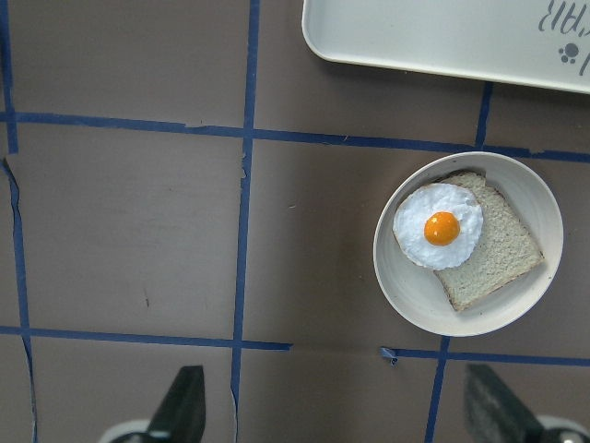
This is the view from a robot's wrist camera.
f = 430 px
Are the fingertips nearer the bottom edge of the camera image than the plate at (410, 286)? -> yep
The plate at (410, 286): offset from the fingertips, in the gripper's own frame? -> right: 113 millimetres; down: 46 millimetres; forward: 311 millimetres
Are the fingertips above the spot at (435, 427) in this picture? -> yep
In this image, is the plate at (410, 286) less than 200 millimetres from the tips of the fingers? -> nope
